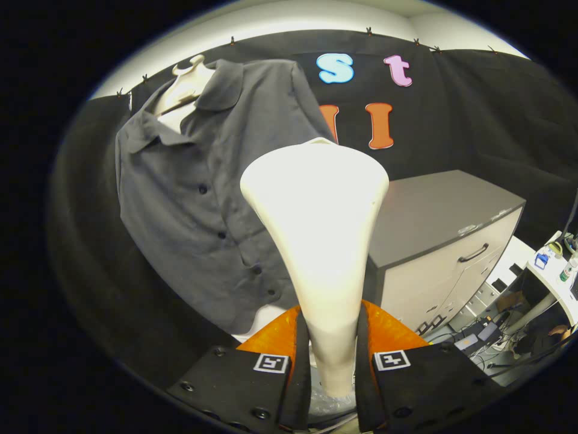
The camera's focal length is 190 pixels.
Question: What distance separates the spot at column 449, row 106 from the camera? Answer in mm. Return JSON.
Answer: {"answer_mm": 719}

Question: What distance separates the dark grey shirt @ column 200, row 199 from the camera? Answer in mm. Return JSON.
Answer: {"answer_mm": 313}

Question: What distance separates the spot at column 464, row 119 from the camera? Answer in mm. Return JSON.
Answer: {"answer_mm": 660}

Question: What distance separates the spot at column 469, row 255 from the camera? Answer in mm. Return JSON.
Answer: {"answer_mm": 293}

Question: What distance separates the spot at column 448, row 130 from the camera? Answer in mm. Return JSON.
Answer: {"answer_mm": 822}

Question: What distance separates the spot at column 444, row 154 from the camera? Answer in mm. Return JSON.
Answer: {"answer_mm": 915}

